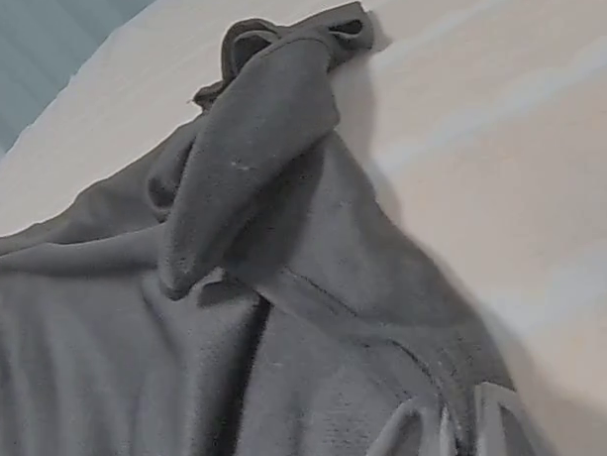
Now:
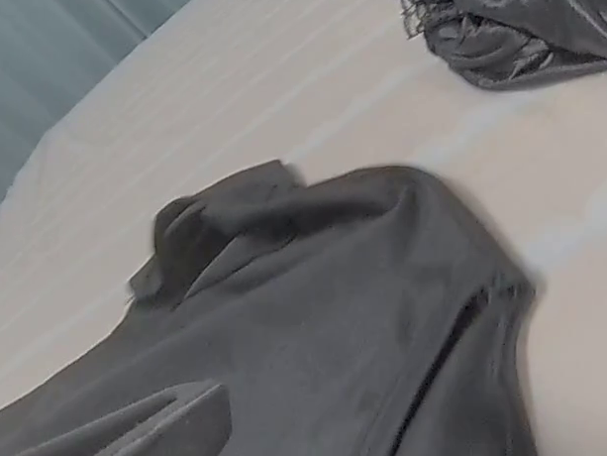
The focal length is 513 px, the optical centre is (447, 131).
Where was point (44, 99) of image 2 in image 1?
[118, 0]
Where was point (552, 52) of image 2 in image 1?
out of view
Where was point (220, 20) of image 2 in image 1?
out of view
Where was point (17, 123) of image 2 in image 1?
[88, 21]
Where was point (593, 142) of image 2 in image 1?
out of view
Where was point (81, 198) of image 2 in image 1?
[148, 68]
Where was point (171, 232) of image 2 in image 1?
[243, 46]
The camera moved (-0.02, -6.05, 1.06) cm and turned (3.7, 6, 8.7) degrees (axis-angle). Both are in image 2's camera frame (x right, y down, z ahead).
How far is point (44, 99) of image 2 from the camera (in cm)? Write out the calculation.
Same point in image 1: (118, 0)
Lens distortion: too large to triangulate
Depth ≈ 149.9 cm
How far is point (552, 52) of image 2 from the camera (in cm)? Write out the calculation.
Same point in image 1: out of view, so can't triangulate
Depth ≈ 22.1 cm
